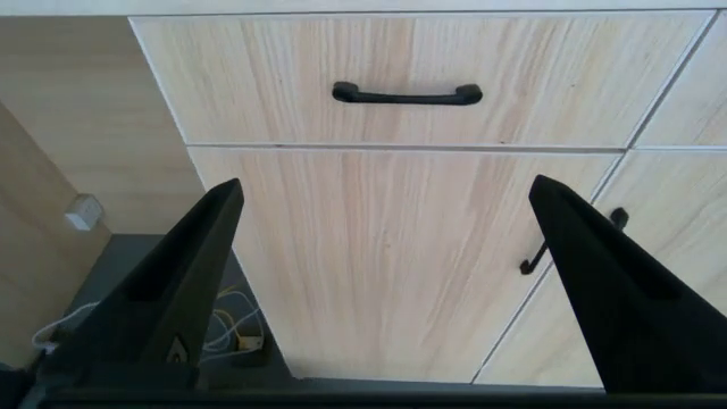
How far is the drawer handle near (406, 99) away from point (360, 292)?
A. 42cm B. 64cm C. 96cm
A.

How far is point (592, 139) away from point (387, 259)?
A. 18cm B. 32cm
B.

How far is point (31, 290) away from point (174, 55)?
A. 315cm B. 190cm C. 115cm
C.

